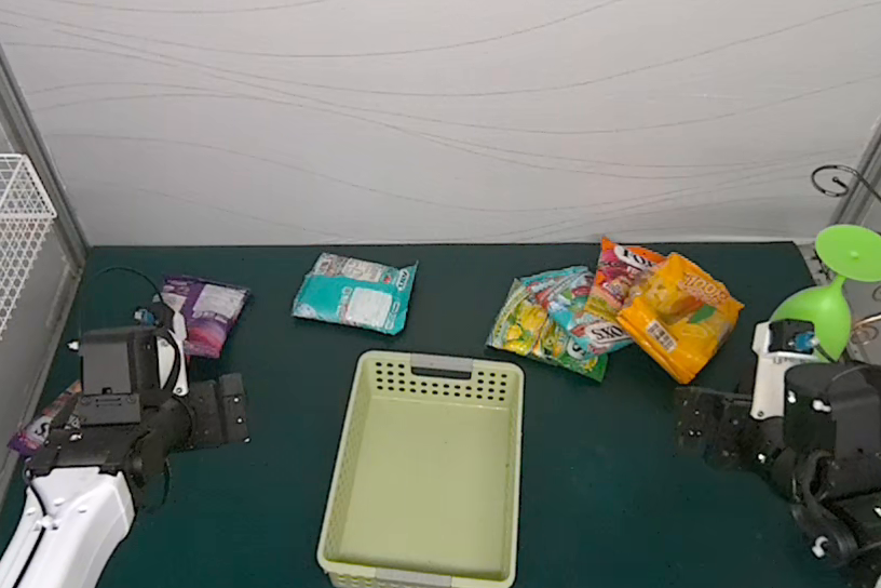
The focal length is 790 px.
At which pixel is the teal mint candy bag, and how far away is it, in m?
(375, 296), 1.162 m
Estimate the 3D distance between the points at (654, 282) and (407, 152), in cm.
40.0
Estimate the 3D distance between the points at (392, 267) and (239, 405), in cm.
47.3
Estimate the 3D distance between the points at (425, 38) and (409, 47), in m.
0.03
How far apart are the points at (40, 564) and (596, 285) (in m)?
0.84
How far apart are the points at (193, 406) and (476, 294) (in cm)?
52.3
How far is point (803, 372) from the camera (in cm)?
63.5
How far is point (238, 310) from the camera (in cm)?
115.7
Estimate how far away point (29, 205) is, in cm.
78.1
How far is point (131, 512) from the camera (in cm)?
59.2
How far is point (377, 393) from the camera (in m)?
1.05
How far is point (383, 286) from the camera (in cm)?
117.0
